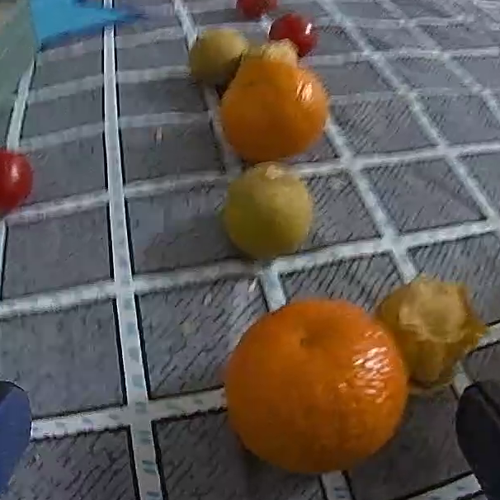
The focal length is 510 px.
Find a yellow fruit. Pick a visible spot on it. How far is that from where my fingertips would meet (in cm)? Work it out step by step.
Where the fingertips would meet: at (240, 373), depth ≈ 13.1 cm
Yellow fruit: at (270, 209), depth ≈ 13.8 cm
Forward = object depth − fingertip depth = 13.8 − 13.1 = 0.7 cm
Right of the fingertips ≈ 0.8 cm
Down from the fingertips ≈ -4.3 cm
Total distance = √(forward² + right² + down²) = √(0.7² + 0.8² + (-4.3)²) = 4.4 cm
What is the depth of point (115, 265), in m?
0.149
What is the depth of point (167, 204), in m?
0.166
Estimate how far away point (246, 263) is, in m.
0.150
